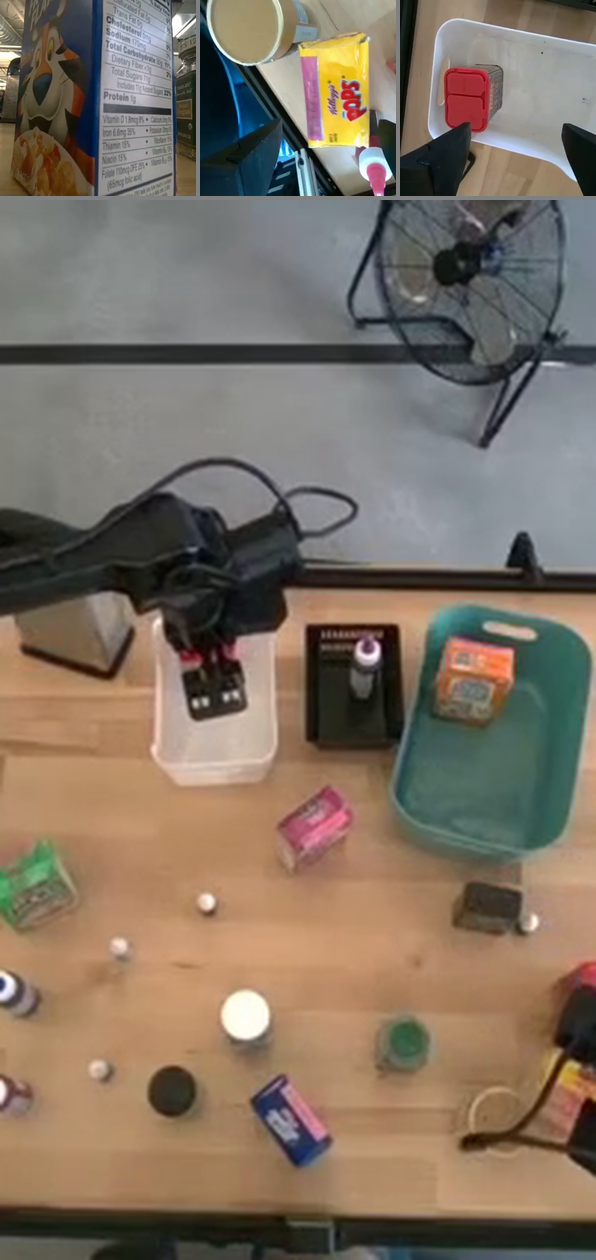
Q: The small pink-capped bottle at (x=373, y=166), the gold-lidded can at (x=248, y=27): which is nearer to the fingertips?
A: the small pink-capped bottle
